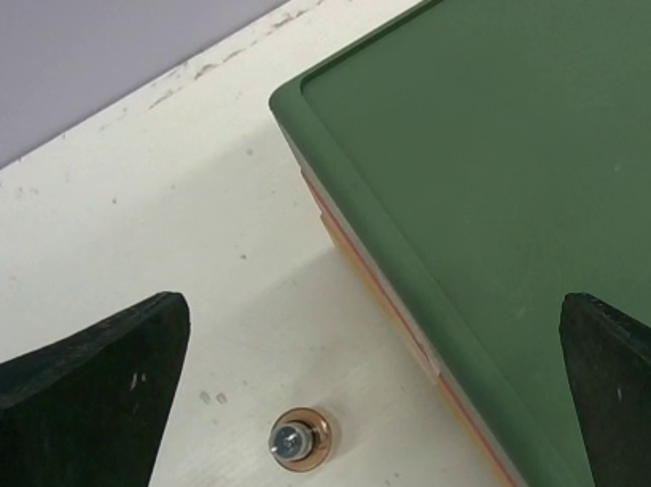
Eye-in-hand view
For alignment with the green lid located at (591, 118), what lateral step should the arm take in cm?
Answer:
right: 7.8
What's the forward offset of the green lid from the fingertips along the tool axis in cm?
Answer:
9.8
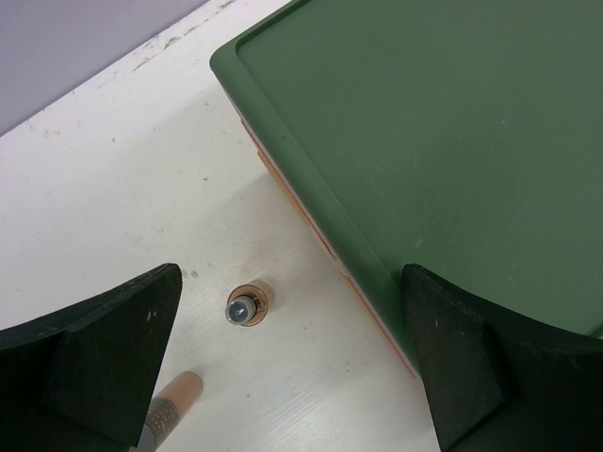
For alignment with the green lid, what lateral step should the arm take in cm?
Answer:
right: 6.1
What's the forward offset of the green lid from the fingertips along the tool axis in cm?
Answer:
5.3
